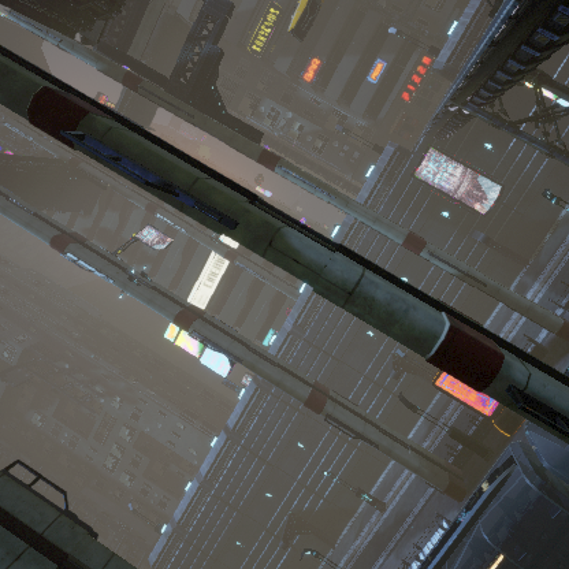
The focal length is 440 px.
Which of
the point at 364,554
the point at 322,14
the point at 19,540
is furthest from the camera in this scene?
the point at 322,14

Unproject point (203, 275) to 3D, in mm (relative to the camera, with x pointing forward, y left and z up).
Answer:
(51137, 9242, 1236)

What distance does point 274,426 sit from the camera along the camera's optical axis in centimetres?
4094

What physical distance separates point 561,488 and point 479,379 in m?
9.11

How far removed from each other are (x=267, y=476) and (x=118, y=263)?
82.5 ft

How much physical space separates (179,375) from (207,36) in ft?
175

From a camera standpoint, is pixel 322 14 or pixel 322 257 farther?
pixel 322 14

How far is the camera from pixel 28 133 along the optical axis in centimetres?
4336

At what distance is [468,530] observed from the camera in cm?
1397

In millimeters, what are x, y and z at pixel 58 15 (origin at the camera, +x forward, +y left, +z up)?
(19864, 10488, 12542)

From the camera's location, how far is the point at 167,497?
206ft

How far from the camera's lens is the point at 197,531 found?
148 ft

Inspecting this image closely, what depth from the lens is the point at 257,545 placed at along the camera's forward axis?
144ft

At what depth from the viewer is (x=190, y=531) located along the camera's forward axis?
45.3m

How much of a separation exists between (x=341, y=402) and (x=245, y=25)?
38193 millimetres

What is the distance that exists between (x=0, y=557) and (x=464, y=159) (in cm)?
3367

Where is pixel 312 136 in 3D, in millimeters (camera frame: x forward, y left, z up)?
(45323, -3063, 15941)

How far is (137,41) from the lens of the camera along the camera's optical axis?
34.3m

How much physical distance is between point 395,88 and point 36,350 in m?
55.0

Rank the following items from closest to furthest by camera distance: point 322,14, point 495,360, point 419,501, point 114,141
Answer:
point 495,360
point 114,141
point 419,501
point 322,14

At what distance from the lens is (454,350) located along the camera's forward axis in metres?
7.71

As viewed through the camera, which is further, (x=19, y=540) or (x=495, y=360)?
(x=19, y=540)

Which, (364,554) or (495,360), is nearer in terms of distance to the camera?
(495,360)
